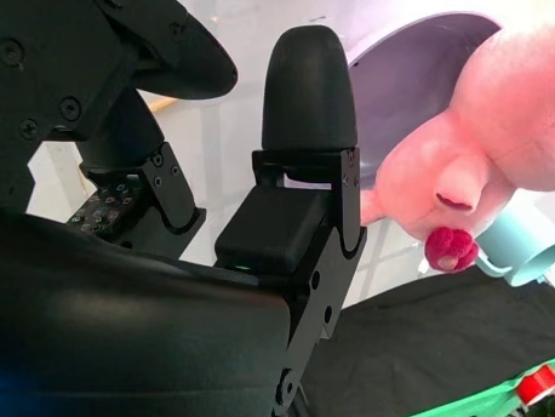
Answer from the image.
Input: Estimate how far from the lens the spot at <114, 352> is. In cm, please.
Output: 6.3 cm
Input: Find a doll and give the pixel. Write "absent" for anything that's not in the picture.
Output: <518, 129>
